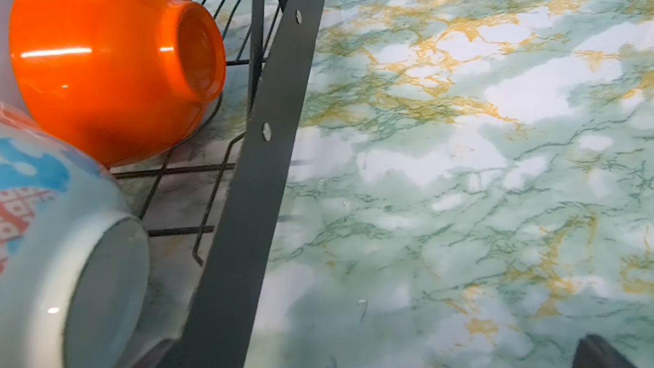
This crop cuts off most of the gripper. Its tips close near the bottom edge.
Given the gripper's current pointing direction, how far ahead of the fingertips is the orange bowl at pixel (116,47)?
around 11 cm
need to line the fingers up with the orange bowl, which way, left or right?
left
